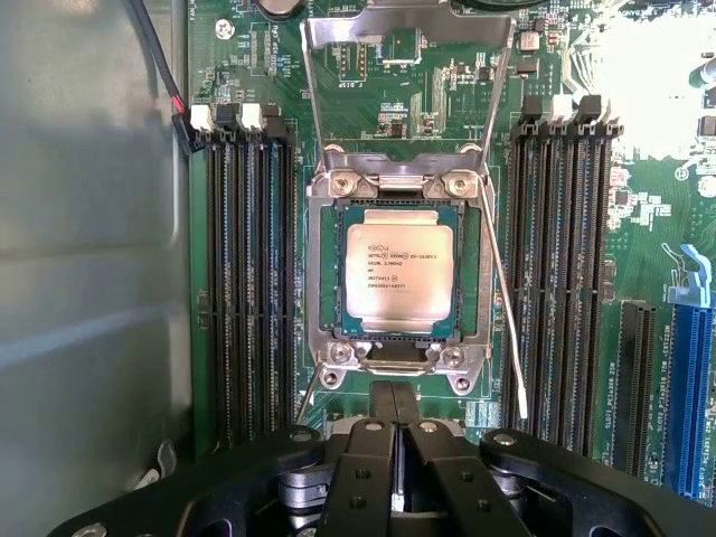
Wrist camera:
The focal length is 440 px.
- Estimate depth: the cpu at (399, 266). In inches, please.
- 7.0 in.
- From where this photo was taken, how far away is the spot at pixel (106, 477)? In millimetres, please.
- 150 mm.
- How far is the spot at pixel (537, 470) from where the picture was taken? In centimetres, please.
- 9.3 cm.
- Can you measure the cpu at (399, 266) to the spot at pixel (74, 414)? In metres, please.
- 0.121 m.
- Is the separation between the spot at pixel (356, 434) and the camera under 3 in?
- No.
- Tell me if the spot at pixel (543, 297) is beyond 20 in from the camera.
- No.
